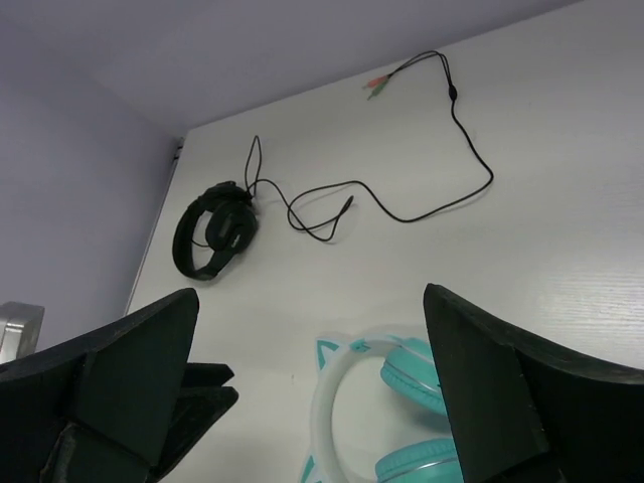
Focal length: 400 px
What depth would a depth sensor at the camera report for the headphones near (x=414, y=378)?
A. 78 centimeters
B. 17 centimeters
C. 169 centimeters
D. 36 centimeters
D
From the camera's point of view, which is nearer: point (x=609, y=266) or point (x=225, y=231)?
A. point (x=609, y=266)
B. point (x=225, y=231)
A
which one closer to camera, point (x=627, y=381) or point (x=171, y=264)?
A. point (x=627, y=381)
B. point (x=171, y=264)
A
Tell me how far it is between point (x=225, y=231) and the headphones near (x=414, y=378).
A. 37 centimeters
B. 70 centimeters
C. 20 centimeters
A
